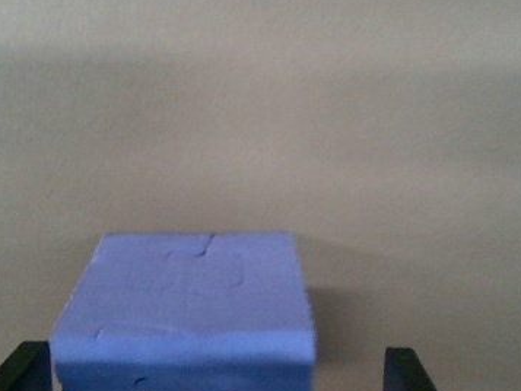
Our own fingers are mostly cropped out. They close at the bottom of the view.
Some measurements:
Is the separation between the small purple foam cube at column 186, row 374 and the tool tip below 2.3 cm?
no
